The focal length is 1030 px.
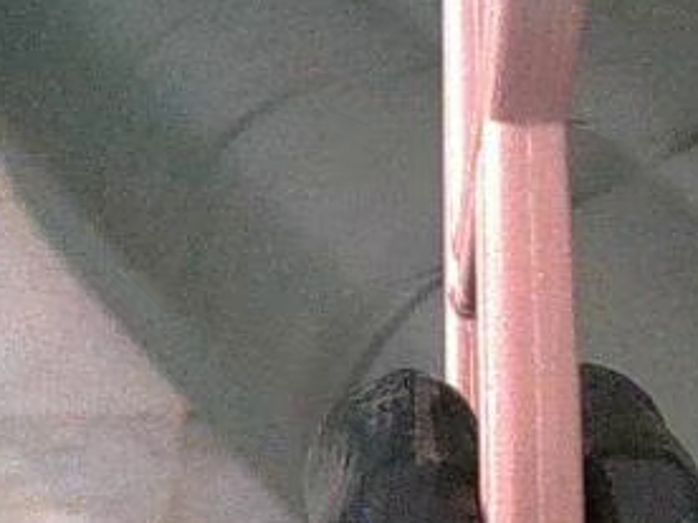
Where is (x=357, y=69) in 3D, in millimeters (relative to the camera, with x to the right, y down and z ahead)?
(6, -110, 599)

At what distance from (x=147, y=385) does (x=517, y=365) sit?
2.892 ft

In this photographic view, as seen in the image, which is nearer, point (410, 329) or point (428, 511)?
point (428, 511)

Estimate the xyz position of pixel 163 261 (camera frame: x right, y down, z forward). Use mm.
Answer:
(-113, 1, 634)

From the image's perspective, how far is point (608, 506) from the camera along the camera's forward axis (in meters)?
0.065

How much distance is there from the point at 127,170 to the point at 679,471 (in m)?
0.580

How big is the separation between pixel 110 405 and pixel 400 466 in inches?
34.08

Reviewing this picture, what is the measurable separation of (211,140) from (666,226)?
10.10 inches

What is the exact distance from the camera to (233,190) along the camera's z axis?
0.558m

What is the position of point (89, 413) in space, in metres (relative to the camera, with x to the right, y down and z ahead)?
(-0.225, 0.134, 0.893)

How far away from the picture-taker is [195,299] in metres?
0.618

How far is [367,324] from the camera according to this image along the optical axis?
1.637 ft

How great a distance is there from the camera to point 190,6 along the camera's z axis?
0.623 m

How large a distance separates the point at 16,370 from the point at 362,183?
0.502 metres

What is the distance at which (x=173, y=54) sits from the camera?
1.985 feet

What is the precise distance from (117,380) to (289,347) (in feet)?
1.386

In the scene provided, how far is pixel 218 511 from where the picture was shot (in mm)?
847

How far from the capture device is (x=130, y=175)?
2.043ft

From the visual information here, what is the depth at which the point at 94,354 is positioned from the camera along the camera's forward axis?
934 millimetres
